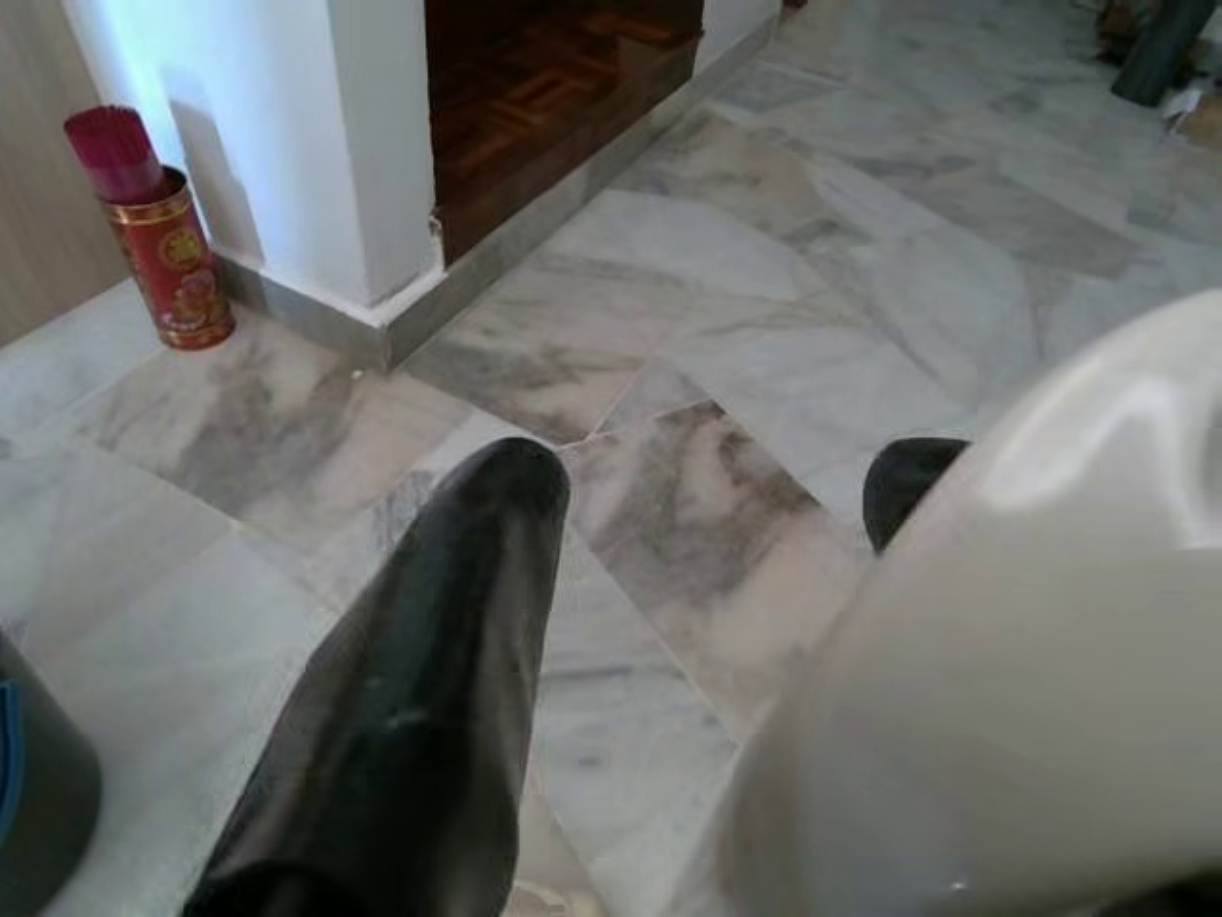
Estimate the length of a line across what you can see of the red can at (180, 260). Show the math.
True size ~ 9.7 cm
Edges: (137, 280), (209, 248)
Size in pixels = sqrt((209 - 137)**2 + (280 - 248)**2) = 79 px
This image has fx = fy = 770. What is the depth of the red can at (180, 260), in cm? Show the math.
Depth = focal length * true size / size in pixels = 770 * 9.7 / 79 = 94.5 cm
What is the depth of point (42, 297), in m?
1.061
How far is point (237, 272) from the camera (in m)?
1.100
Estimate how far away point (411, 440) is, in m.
1.023
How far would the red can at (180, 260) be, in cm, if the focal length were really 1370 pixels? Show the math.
Depth = focal length * true size / size in pixels = 1370 * 9.7 / 79 = 168.2 cm
